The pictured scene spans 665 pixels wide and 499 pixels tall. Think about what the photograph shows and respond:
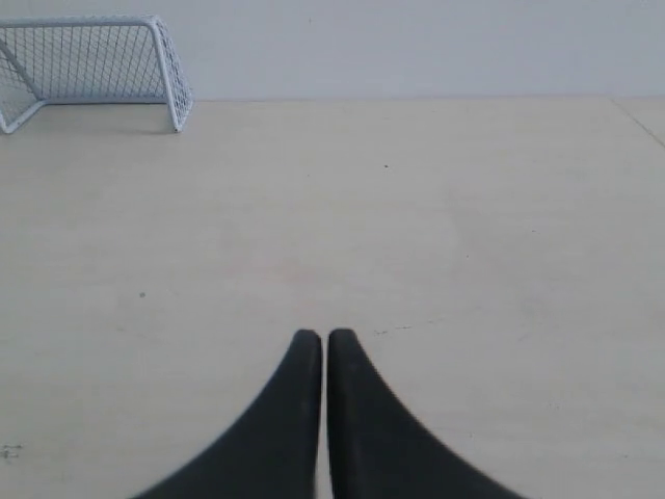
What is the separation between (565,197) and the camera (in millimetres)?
482

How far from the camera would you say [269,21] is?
0.60 m

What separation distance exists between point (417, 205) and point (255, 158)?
183 mm

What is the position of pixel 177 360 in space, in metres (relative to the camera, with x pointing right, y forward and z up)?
(-0.100, 0.336, -0.086)

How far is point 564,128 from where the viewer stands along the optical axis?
0.59m

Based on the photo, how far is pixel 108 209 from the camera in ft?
1.55

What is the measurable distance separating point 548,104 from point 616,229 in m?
0.26

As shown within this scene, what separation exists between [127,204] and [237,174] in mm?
108

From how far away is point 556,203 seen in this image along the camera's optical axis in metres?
0.47

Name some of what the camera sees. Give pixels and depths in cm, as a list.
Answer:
- whole goal (95, 71): 62.6 cm

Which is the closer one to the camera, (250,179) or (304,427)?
(304,427)

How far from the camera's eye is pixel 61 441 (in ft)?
0.96

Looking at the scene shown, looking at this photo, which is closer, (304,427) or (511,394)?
(304,427)

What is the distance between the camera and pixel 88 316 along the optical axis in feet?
1.20

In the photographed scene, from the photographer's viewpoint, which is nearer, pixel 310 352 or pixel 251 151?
pixel 310 352

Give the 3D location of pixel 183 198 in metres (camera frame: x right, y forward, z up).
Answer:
(-0.140, 0.487, 0.028)

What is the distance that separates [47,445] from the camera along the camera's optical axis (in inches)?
11.42

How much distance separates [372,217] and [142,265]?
0.647 ft
